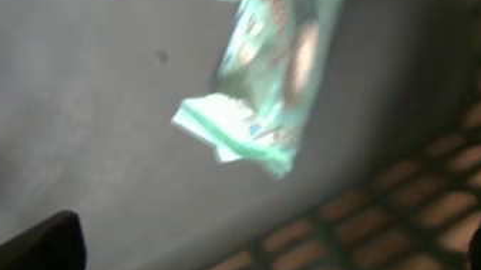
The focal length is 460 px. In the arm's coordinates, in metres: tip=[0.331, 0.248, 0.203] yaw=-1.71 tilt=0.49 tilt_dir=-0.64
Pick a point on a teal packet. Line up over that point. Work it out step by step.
Teal packet: pixel (246, 118)
Going straight down, the gripper lands at: (198, 124)
Offset right in the image ≈ 0.029 m
Offset up in the image ≈ 0.003 m
Image right, in the arm's axes = (cos(yaw), sin(yaw)) = (cos(-1.71), sin(-1.71)) = (-0.139, -0.990)
Image up, in the arm's axes = (-sin(yaw), cos(yaw)) = (0.990, -0.139)
Move = offset right * image right + offset up * image up = 0.029 * (-0.139, -0.990) + 0.003 * (0.990, -0.139) = (-0.001, -0.029) m
Goal = tip + move = (0.331, 0.248) + (-0.001, -0.029) = (0.330, 0.219) m
Distance to move = sqrt((-0.001)^2 + (-0.029)^2) = 0.029 m
Lined up before the move (within 0.02 m)? 0.029 >= 0.02, so no
